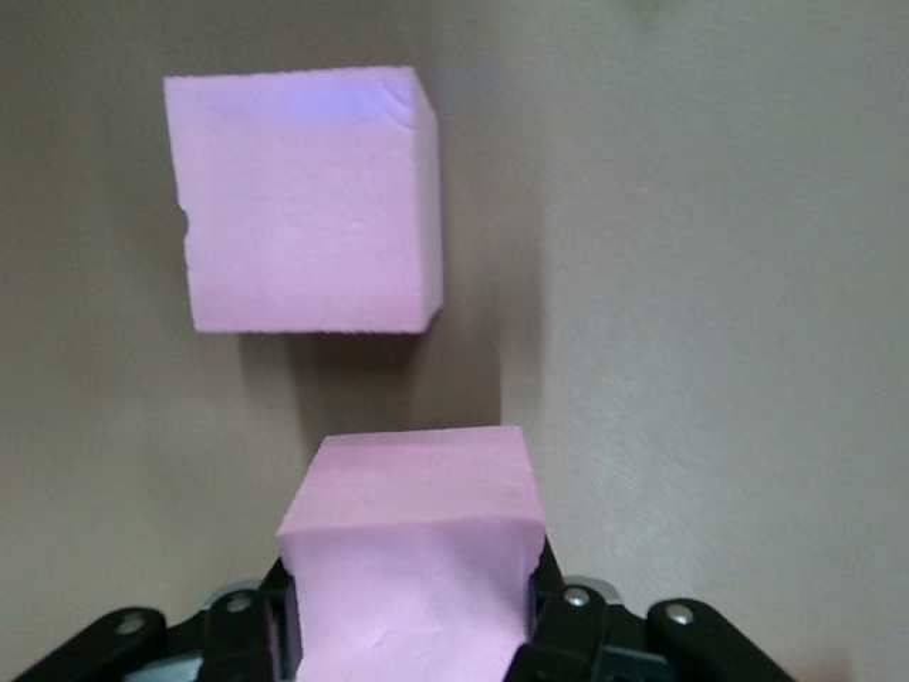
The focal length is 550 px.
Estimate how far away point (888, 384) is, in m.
0.192
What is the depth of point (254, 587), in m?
0.123
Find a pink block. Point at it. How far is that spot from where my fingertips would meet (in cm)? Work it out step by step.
Where the fingertips would meet: at (421, 543), depth ≈ 16.4 cm
Pink block: at (307, 169), depth ≈ 13.2 cm
Forward = object depth − fingertip depth = 13.2 − 16.4 = -3.2 cm
Right of the fingertips ≈ -2.5 cm
Down from the fingertips ≈ -10.1 cm
Straight-line distance = √(forward² + right² + down²) = √((-3.2)² + (-2.5)² + (-10.1)²) = 10.9 cm
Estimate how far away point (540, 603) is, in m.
0.120
